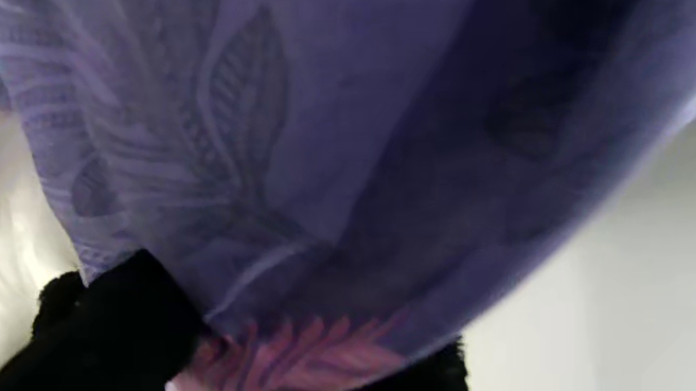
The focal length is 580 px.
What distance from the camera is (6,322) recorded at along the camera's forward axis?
0.497 ft

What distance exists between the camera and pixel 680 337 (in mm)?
436

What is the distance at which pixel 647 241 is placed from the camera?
47.7cm

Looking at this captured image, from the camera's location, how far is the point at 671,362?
17.11 inches

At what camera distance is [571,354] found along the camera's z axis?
48.4 cm

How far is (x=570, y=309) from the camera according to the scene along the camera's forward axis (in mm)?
499

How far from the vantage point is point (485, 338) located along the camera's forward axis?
0.547m

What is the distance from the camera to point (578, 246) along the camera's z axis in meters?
0.513

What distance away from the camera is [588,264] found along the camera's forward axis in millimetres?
502
